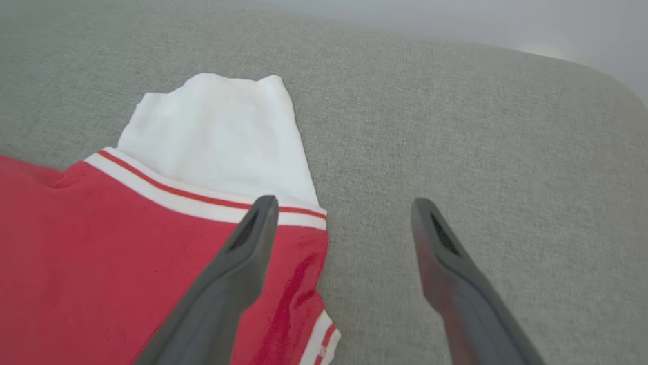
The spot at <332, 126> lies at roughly 255 mm from the camera.
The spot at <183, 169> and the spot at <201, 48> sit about 127 mm from each other.
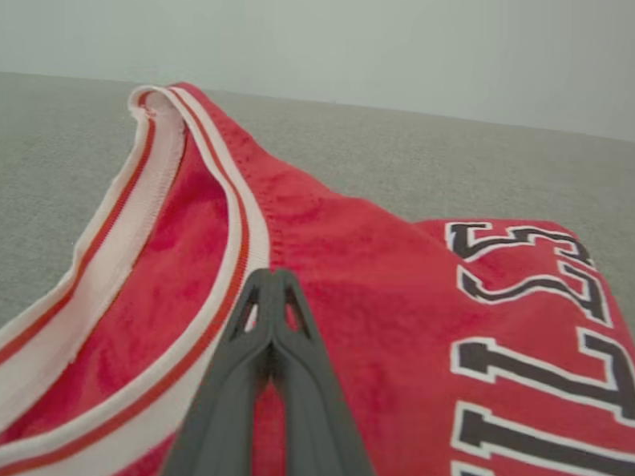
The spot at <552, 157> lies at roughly 310 mm from the camera.
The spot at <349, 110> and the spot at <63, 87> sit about 284 mm from each other.
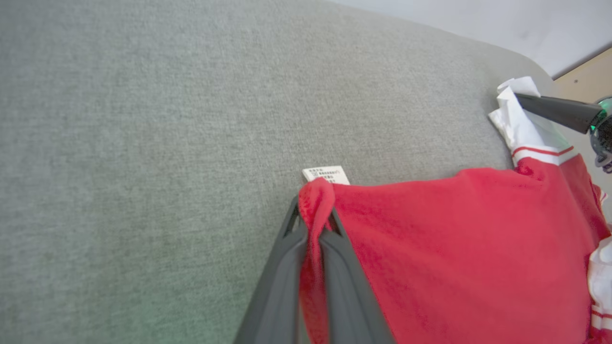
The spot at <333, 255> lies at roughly 71 mm from the camera.
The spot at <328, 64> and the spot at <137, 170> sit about 144 mm from each other.
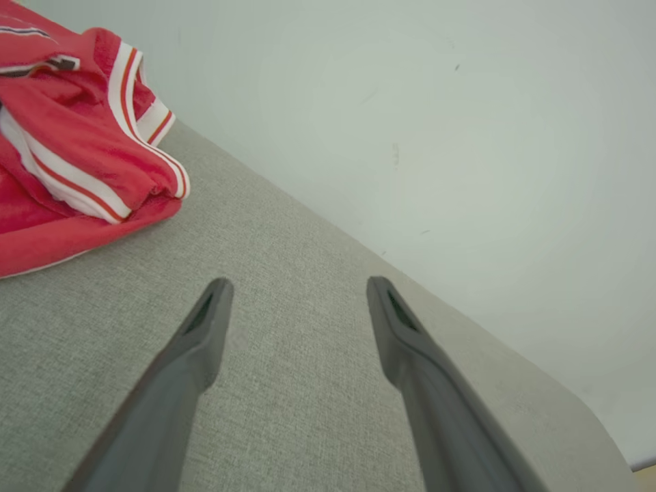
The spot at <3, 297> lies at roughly 138 mm from the camera.
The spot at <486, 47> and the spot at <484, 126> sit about 126 mm from each other.
